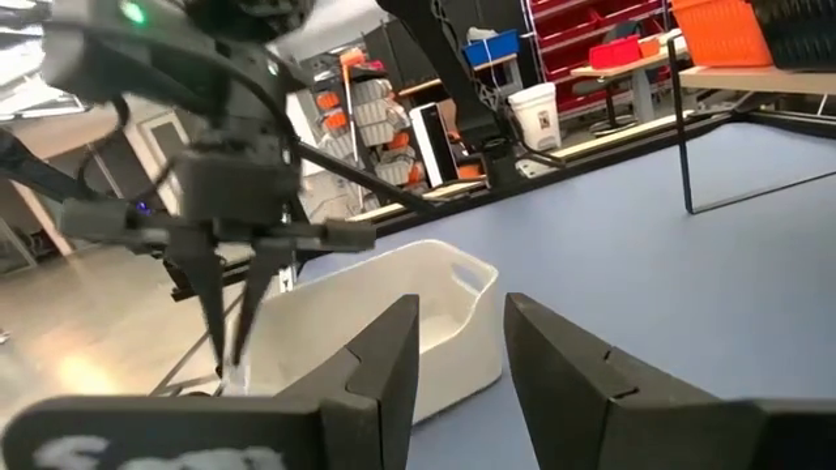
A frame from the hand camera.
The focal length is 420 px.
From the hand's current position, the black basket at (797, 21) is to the right.
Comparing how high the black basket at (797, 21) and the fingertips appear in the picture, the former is higher.
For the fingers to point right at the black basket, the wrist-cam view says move up.
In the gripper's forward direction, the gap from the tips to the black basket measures 18.7 cm.
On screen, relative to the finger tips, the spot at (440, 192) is higher.
